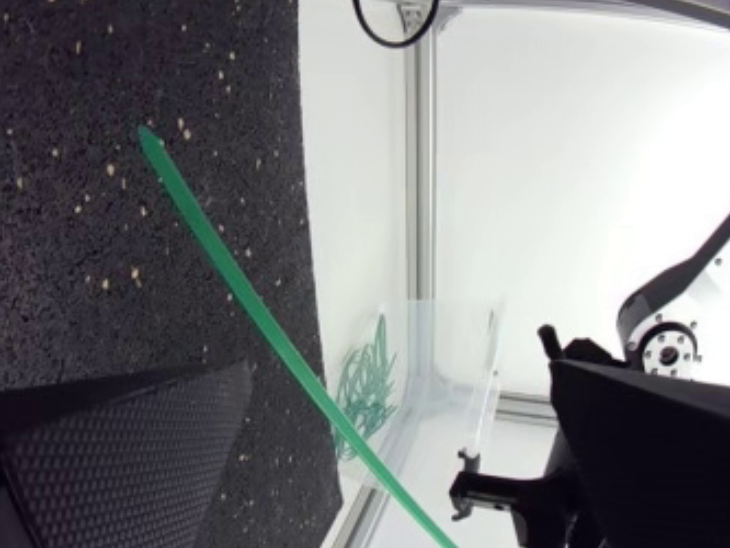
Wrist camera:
Q: Give me the depth of the spot at pixel 549,172. A rough figure will do.
A: 715mm
Q: Which is at less depth: the spot at pixel 367,198 or the spot at pixel 272,211?
A: the spot at pixel 272,211
Q: Find the distance between the spot at pixel 99,367 and the camera. A rough figure will do.
A: 227mm
Q: Depth reading at the spot at pixel 58,264? A rough figure will do.
A: 197mm
